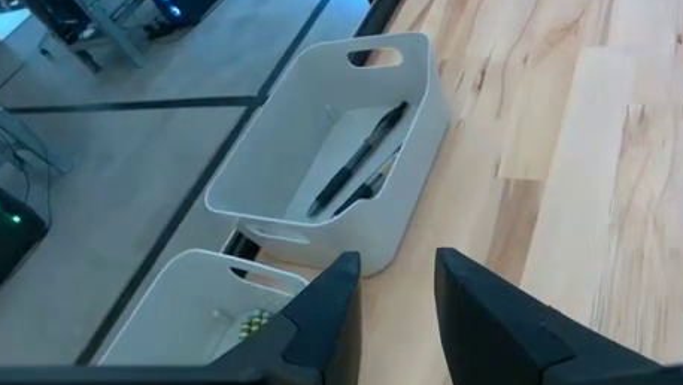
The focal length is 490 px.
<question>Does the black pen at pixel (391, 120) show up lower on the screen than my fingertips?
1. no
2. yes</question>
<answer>1</answer>
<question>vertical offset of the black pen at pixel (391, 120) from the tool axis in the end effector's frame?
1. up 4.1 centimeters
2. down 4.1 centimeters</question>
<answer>2</answer>
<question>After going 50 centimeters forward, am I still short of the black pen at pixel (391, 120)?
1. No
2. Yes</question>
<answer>1</answer>
